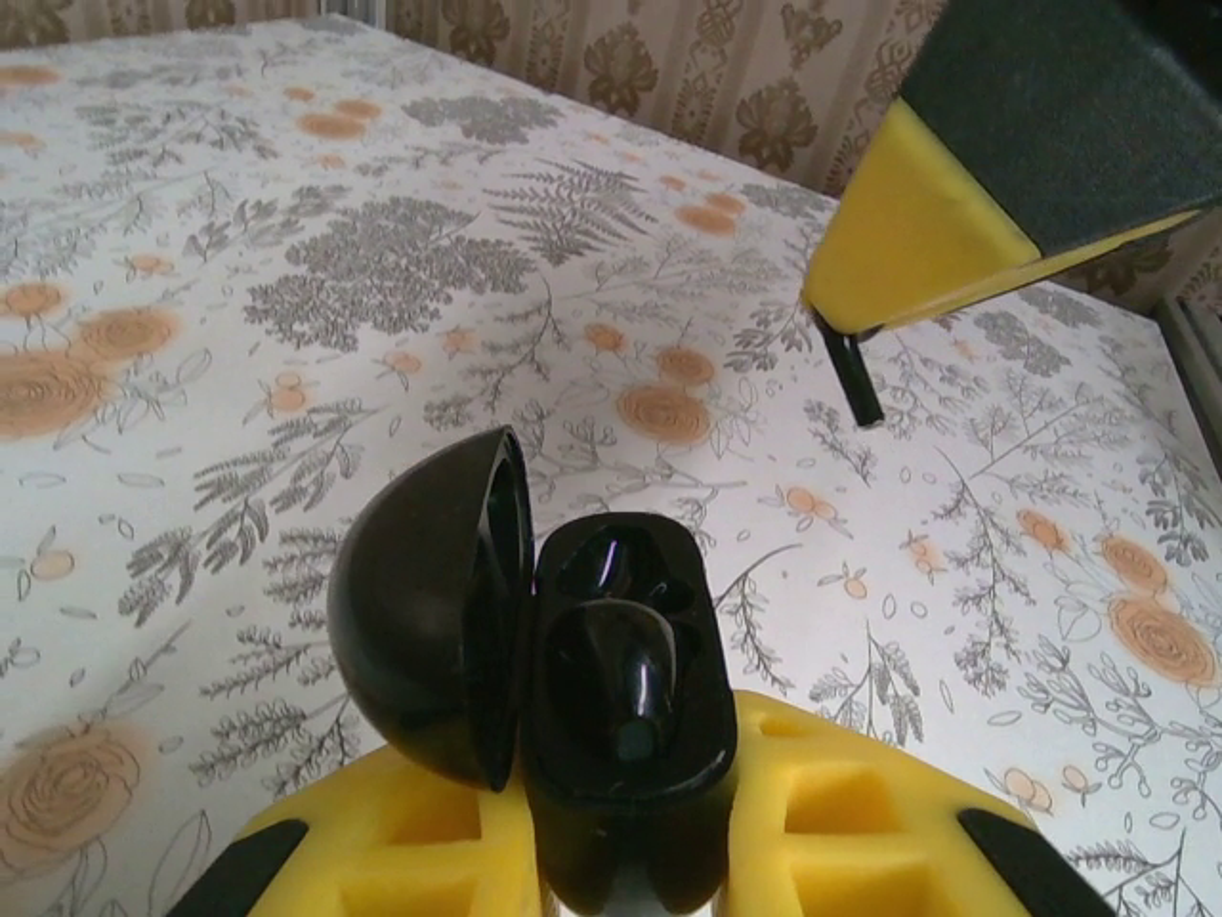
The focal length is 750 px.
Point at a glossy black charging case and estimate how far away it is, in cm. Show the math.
Pixel: (575, 660)
Endpoints: (381, 491), (728, 811)
Span in the image = √((728 − 381)² + (811 − 491)²) = 472 px
Physical span ≈ 4.5 cm
Depth = focal length × physical span / span in the image = 750 × 4.5 / 472 = 7.2 cm
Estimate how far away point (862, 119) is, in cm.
57.8
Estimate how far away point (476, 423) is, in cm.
27.5
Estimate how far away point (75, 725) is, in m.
0.166
